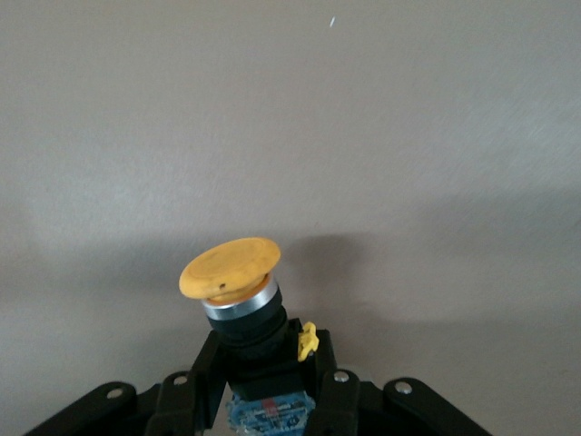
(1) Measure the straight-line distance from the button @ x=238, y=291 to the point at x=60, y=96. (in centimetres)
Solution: It comes to 17.9 cm.
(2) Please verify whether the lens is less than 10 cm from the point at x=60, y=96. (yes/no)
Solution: No
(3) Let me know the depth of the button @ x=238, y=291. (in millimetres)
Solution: Looks like 127 mm.
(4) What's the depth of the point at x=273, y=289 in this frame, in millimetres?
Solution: Depth: 136 mm.
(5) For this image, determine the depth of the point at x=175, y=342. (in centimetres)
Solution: It's roughly 20.5 cm from the lens.
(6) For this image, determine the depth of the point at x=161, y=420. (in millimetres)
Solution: Estimated at 89 mm.
